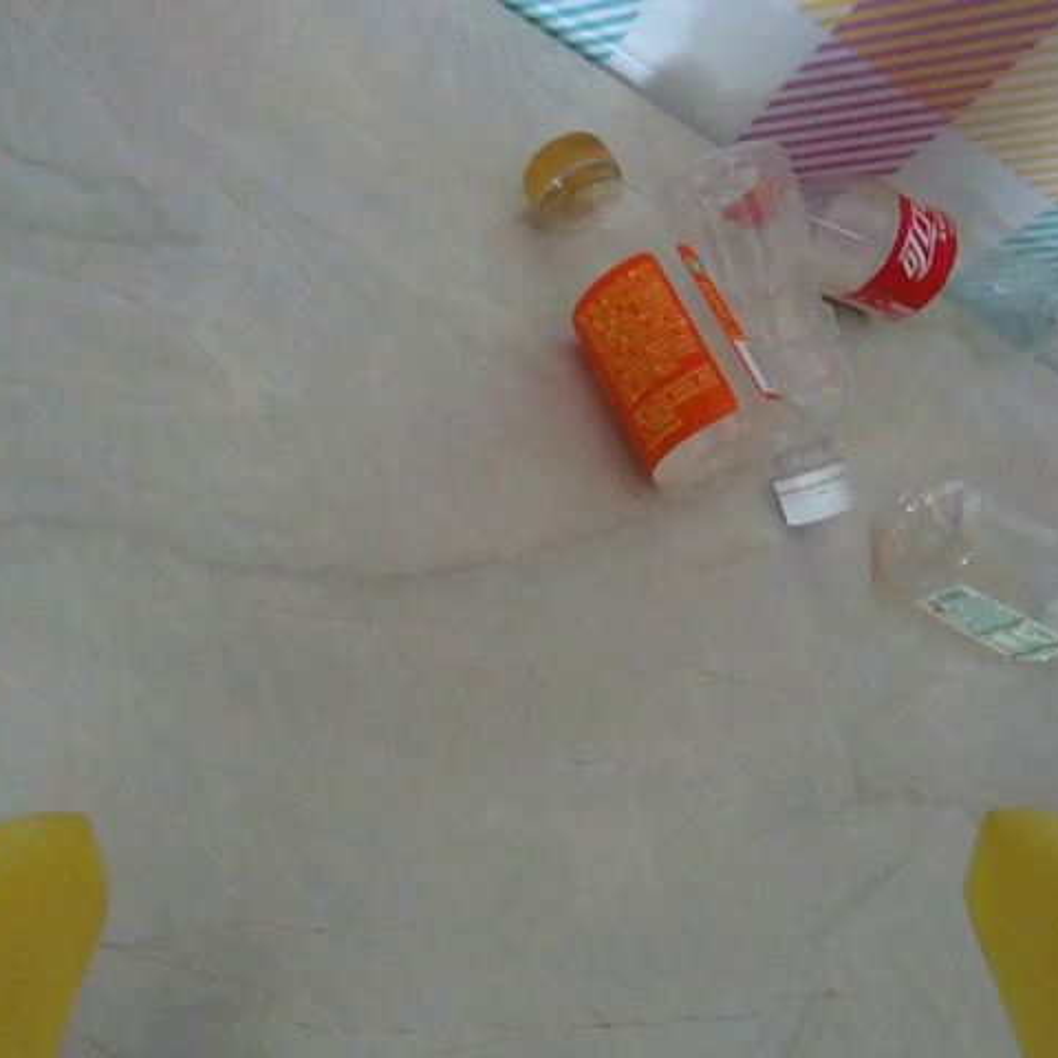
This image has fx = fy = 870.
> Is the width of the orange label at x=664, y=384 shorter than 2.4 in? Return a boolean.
True
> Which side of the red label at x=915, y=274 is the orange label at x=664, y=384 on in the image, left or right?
Left
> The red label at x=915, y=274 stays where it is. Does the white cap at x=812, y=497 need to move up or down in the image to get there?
Up
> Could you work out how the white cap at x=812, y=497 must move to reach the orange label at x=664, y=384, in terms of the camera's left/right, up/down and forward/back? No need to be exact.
Left: 3 in, then up: 2 in, then back: 2 in
